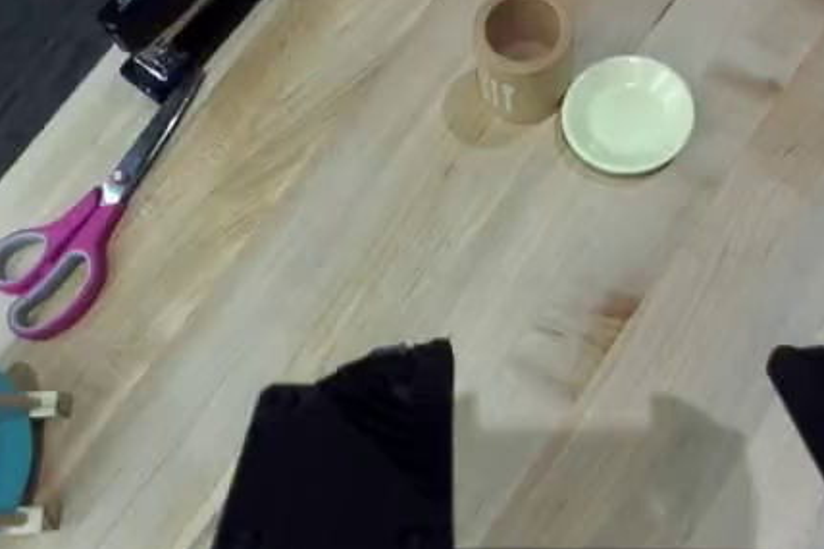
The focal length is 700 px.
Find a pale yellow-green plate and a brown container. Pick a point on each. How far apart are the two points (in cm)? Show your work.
Pale yellow-green plate: pixel (628, 106), depth: about 43.7 cm
Brown container: pixel (522, 29), depth: about 42.7 cm
Difference in the image plane: about 8.0 cm
Depth difference = 43.7 - 42.7 = 1.0 cm
Total distance = sqrt(difference in the image plane^2 + depth difference^2) = sqrt(8.0^2 + 1.0^2) = 8.1 cm
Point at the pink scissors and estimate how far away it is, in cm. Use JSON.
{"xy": [72, 239], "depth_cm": 45.2}
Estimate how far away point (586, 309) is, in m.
0.416
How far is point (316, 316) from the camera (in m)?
0.434
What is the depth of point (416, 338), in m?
0.422
